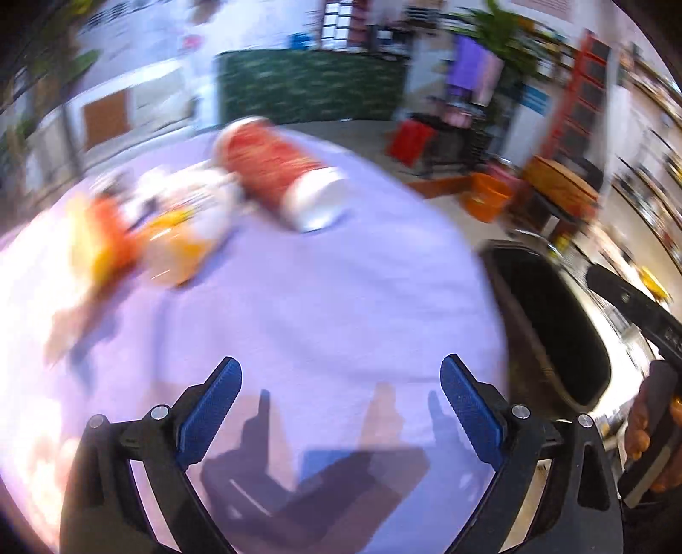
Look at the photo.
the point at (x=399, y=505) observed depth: 10.9 cm.
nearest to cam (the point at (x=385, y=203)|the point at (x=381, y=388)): The point at (x=381, y=388).
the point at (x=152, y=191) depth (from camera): 25.7 cm.
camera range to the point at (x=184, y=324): 17.2 cm.
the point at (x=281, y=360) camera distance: 16.2 cm.
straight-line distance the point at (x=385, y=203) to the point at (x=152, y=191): 29.9 cm.
